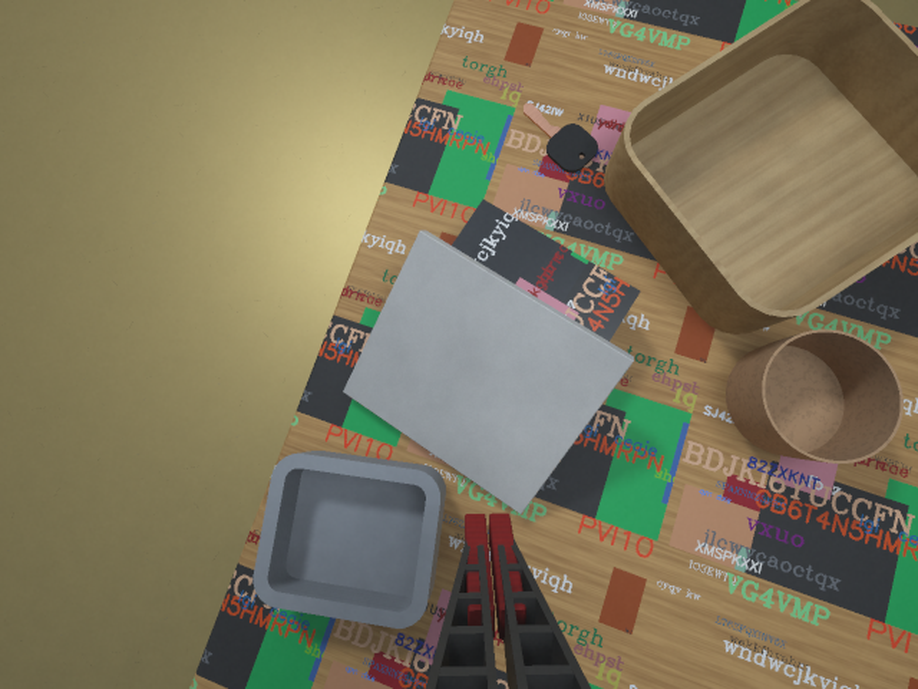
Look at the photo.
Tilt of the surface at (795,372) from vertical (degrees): 90
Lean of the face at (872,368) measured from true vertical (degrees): 0
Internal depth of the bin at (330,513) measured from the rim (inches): 0.9
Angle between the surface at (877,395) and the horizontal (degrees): 89
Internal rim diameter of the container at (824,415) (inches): 2.4
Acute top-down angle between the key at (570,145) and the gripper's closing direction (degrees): 48
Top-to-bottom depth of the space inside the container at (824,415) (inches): 1.4
